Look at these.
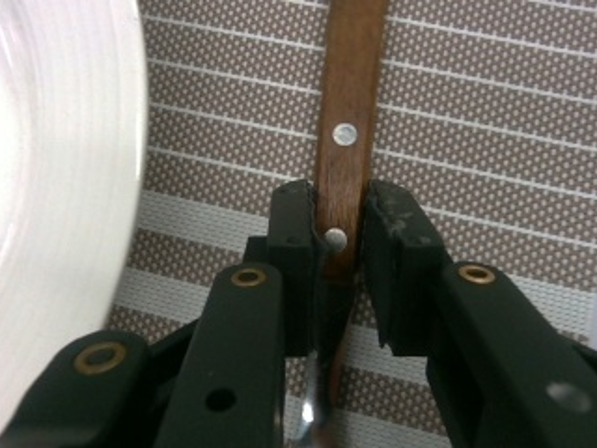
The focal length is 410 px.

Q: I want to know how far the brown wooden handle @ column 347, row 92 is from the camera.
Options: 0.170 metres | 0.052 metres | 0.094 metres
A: 0.094 metres
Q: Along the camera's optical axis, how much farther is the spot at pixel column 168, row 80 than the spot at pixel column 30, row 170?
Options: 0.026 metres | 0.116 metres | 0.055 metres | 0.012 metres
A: 0.026 metres
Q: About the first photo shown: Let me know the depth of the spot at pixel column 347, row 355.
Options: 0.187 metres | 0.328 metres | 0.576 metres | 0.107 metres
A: 0.107 metres
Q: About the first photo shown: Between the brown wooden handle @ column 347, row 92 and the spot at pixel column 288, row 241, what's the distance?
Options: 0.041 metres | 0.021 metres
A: 0.041 metres
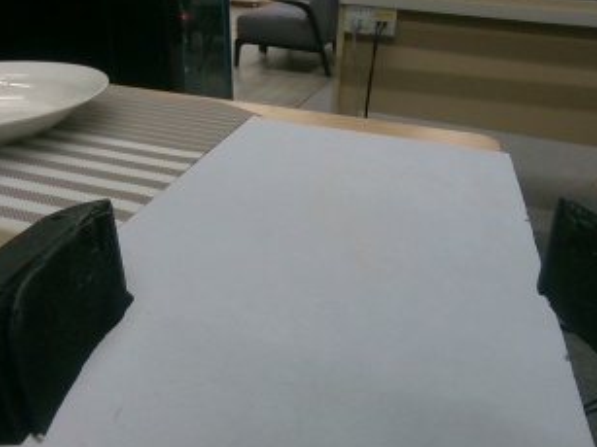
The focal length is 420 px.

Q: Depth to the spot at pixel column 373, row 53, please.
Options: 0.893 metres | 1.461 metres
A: 1.461 metres
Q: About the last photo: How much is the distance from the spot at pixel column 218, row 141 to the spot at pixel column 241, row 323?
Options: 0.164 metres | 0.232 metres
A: 0.232 metres
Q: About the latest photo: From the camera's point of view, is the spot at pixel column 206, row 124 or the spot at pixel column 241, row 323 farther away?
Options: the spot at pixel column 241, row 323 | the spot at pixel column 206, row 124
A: the spot at pixel column 206, row 124
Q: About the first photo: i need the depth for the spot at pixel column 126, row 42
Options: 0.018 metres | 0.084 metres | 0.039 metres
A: 0.084 metres
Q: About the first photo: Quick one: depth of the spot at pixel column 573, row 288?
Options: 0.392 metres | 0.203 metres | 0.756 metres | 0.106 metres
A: 0.106 metres
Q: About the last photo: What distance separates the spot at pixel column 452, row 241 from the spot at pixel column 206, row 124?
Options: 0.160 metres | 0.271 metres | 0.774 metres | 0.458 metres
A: 0.271 metres
